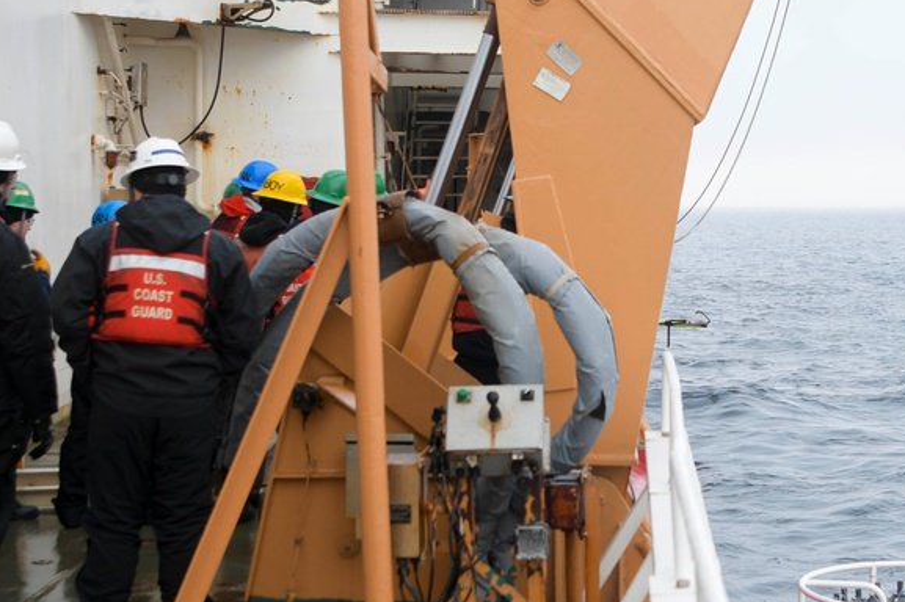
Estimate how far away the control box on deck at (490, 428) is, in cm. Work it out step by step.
Edges: (444, 428), (549, 428)
Real size ≈ 35.4 cm
Size in pixels = 549 − 444 = 105 px
Focal length ≈ 1650 px
Distance from the camera = focal length × real size ÷ size in pixels = 1650 × 35.4 ÷ 105 = 556.3 cm
